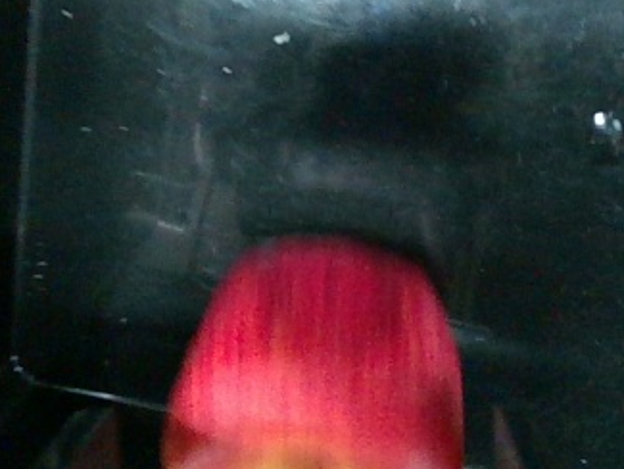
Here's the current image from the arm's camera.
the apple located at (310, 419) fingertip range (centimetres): 2.8
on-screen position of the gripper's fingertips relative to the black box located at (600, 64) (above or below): below
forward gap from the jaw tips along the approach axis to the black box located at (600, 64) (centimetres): 2.8
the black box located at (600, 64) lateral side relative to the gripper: right
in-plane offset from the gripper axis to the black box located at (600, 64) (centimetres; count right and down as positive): (7.1, -8.2)
